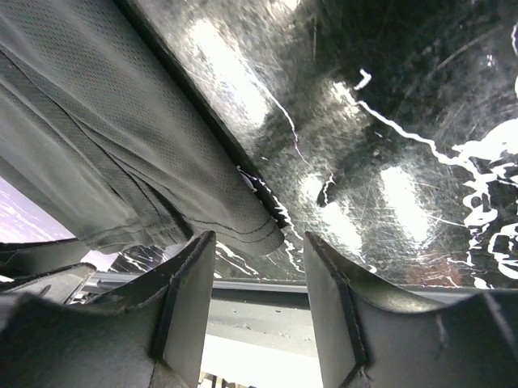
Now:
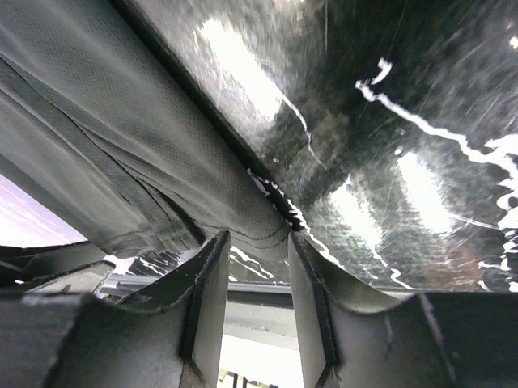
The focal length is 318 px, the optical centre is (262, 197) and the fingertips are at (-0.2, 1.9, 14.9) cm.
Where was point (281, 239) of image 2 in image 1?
[266, 234]
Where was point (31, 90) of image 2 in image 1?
[28, 82]
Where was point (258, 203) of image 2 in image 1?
[246, 198]
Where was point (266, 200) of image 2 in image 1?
[254, 196]
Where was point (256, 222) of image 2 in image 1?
[243, 217]
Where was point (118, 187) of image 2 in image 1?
[109, 181]
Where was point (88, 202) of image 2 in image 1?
[76, 196]
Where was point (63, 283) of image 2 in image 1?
[43, 283]
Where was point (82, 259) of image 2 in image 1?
[64, 259]
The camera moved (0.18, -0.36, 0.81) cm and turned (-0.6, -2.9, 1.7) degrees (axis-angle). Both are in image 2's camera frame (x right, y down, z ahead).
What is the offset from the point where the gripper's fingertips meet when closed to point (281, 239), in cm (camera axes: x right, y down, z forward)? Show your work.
Match in image 1: (266, 234)
Lens distortion: small
With the camera's turn undone = (266, 234) rotated by (0.6, 2.9, -1.7) degrees = (283, 230)
Parallax in y = 230 - 239 = -9 px, too small to triangulate
Depth by eye ~ 17.0 cm
Right of the camera = (x - centre x) * depth / focal length = (281 - 262) * 17.0 / 318 = 1.0 cm
Down from the camera = (y - centre y) * depth / focal length = (239 - 197) * 17.0 / 318 = 2.2 cm
Offset = (right, down, depth) - fingertips = (1.0, 2.2, 17.0) - (-0.2, 1.9, 14.9) = (1.2, 0.3, 2.1) cm
Is that point where the fingertips would close? no
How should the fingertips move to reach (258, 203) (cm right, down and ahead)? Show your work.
Match in image 1: (246, 198)
Lens distortion: small
With the camera's turn undone = (246, 198) rotated by (0.6, 2.9, -1.7) degrees = (262, 195)
Parallax in y = 195 - 203 = -8 px, too small to triangulate
Depth by eye ~ 14.7 cm
Right of the camera = (x - centre x) * depth / focal length = (258 - 262) * 14.7 / 318 = -0.2 cm
Down from the camera = (y - centre y) * depth / focal length = (203 - 197) * 14.7 / 318 = 0.3 cm
Offset = (right, down, depth) - fingertips = (-0.2, 0.3, 14.7) - (-0.2, 1.9, 14.9) = (0.0, -1.6, -0.2) cm
Is that point where the fingertips would close? maybe
